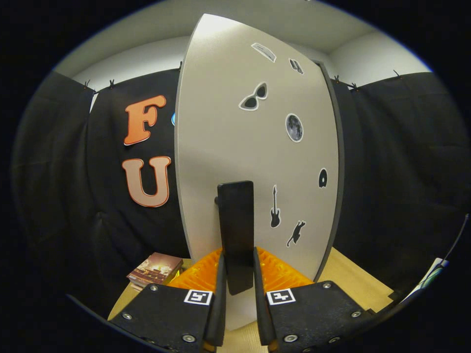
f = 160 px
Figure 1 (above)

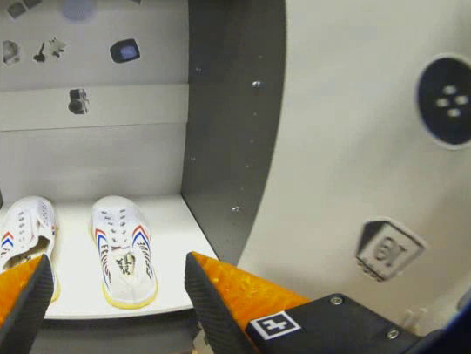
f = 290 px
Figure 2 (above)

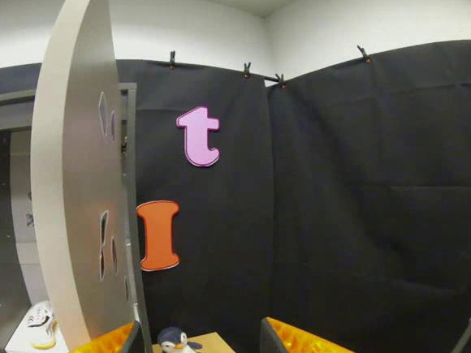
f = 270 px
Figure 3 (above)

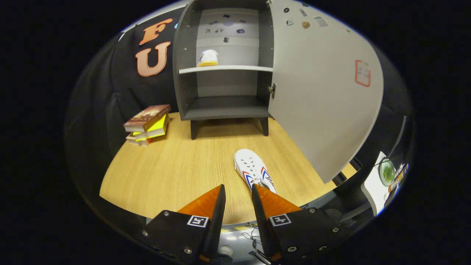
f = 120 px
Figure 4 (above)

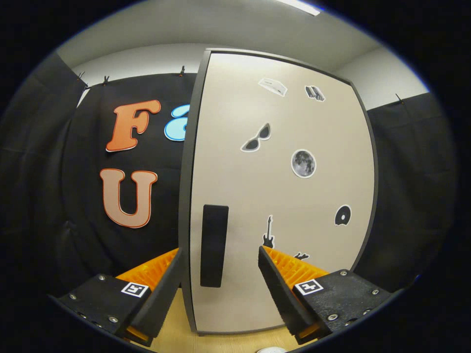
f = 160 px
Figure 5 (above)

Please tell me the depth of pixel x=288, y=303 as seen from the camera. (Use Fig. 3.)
about 1.03m
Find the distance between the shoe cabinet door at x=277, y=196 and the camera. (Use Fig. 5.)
about 0.21m
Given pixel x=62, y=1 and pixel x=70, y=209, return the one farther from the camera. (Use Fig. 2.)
pixel x=70, y=209
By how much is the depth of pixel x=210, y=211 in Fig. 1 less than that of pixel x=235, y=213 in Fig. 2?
0.18m
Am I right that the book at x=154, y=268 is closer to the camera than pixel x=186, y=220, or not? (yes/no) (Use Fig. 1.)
no
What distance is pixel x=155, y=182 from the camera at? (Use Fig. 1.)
about 0.70m
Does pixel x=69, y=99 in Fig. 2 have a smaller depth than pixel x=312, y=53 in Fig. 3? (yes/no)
yes
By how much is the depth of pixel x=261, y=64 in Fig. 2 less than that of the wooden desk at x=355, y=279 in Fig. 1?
0.16m
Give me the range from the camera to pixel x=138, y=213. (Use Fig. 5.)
about 0.59m
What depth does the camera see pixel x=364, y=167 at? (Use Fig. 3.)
about 0.84m
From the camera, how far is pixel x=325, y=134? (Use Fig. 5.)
about 0.23m
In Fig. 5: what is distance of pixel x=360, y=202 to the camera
about 0.23m
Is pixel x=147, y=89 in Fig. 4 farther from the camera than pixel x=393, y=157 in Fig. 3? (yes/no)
no
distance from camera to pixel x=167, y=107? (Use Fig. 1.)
about 0.68m
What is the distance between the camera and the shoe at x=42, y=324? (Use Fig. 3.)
about 0.37m
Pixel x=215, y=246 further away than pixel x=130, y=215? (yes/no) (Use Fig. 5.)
no
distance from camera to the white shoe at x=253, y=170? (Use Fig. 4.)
about 0.28m
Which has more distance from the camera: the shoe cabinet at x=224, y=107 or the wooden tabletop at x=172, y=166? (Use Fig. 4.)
the shoe cabinet
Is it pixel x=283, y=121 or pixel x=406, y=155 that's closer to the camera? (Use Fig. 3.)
pixel x=406, y=155
